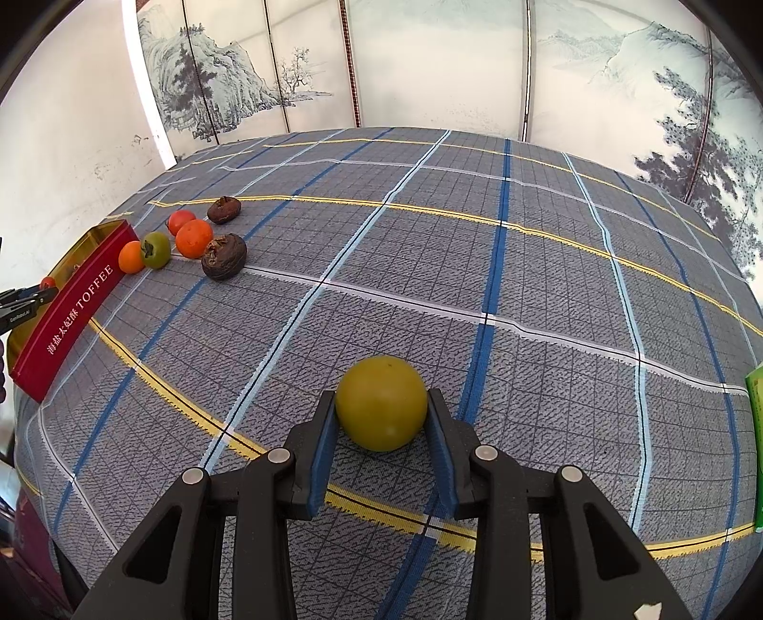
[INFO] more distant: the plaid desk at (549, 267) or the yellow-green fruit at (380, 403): the plaid desk
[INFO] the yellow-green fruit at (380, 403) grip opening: 3.3 centimeters
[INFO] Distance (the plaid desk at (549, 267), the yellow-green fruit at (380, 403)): 16.3 centimeters
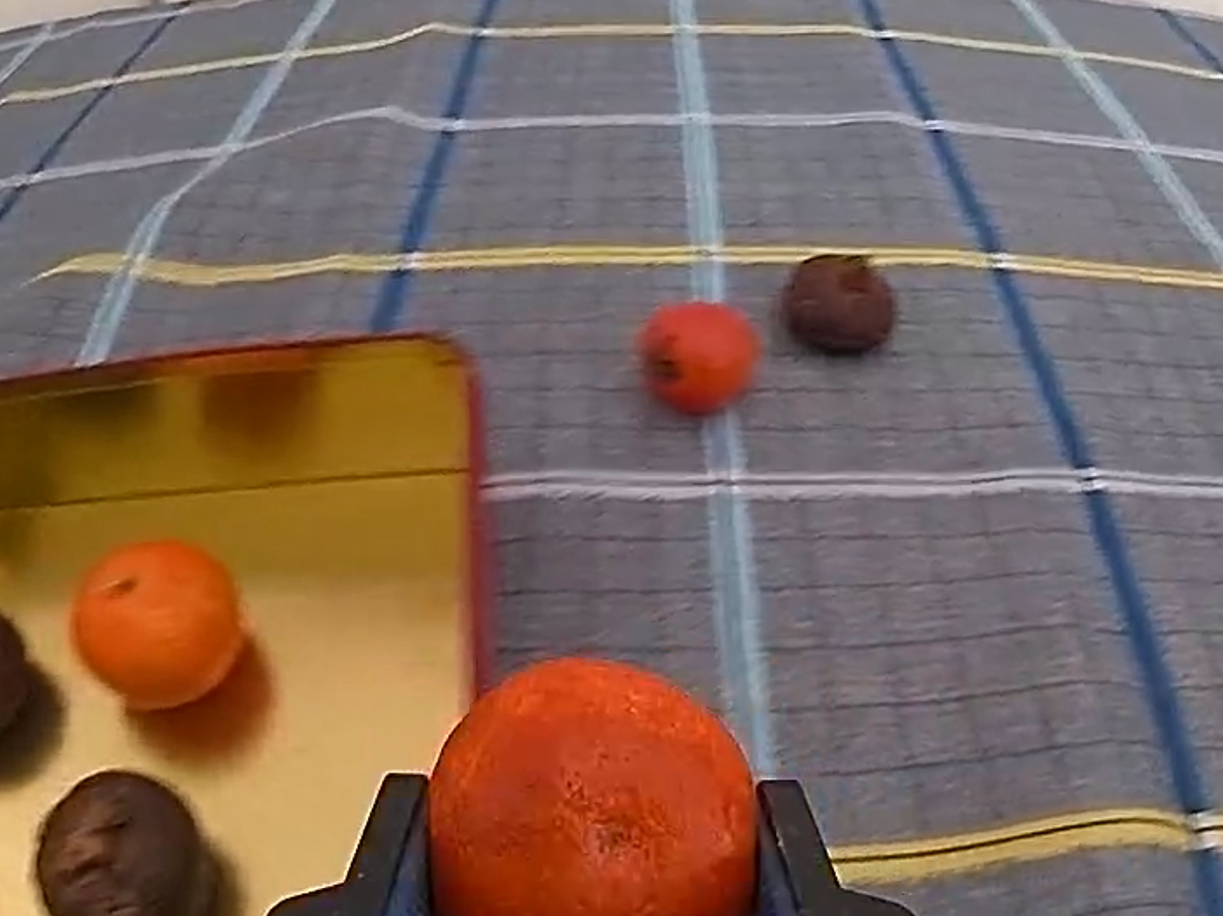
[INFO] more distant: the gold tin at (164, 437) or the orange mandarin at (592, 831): the gold tin
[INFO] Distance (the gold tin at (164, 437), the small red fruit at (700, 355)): 14.7 centimeters
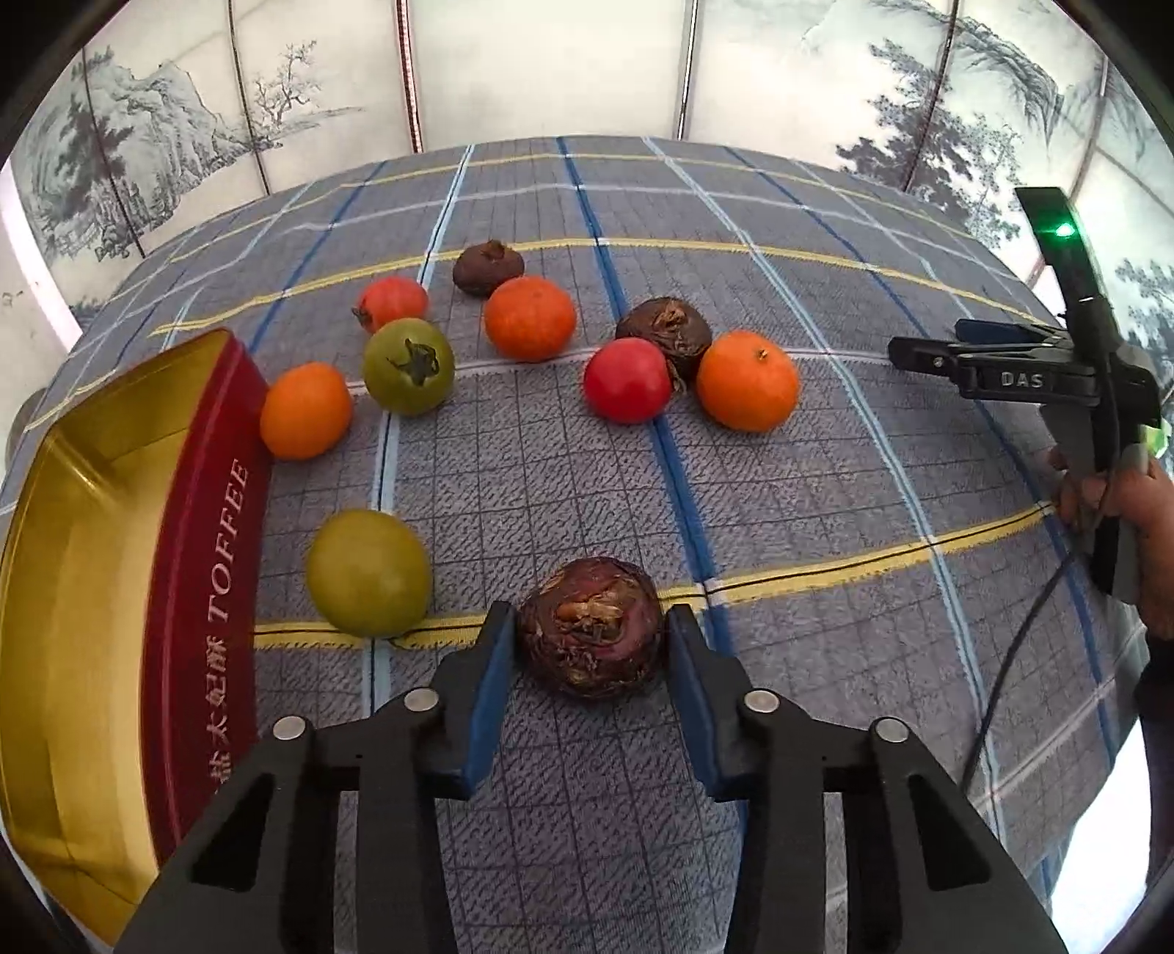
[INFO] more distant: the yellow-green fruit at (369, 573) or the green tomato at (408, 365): the green tomato
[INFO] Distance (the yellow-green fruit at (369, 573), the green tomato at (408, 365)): 7.8 centimeters
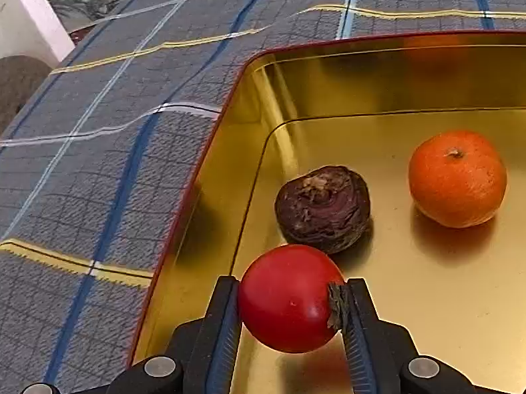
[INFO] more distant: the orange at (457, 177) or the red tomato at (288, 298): the orange
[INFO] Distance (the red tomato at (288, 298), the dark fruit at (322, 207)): 5.5 centimeters
